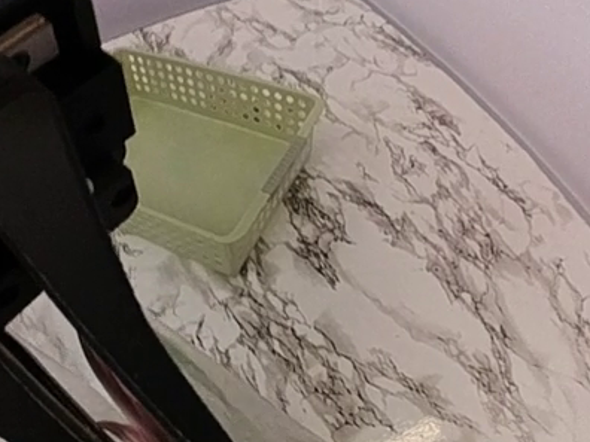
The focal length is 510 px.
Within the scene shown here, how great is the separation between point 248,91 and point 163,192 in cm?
15.4

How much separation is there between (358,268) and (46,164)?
1.519 feet

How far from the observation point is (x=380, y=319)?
489 millimetres

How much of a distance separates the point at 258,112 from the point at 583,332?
1.459ft

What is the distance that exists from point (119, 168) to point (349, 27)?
717 mm

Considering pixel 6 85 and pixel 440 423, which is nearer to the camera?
pixel 6 85

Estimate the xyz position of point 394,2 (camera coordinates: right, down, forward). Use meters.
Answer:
(0.166, -0.359, 0.785)

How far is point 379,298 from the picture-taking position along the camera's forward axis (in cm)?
50.3

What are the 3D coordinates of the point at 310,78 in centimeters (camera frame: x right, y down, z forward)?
(2.3, -19.7, 69.4)

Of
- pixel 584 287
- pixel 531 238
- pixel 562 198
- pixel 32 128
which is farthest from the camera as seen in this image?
pixel 562 198

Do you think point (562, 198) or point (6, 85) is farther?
point (562, 198)

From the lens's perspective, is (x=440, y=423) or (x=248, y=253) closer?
(x=440, y=423)

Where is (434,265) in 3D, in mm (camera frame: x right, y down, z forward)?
(146, 45, 525)

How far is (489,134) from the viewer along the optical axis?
63.8cm

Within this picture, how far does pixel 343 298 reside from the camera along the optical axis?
50.2 centimetres

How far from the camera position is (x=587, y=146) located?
0.56 metres

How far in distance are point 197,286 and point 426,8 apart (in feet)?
1.76

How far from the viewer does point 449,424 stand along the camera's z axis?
42.9cm

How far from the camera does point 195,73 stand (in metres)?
0.61

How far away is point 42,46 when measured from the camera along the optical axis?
0.10m

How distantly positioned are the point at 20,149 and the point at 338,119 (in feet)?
1.94

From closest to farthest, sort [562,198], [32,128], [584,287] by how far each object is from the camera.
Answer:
1. [32,128]
2. [584,287]
3. [562,198]

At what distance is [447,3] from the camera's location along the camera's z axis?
68.0 centimetres
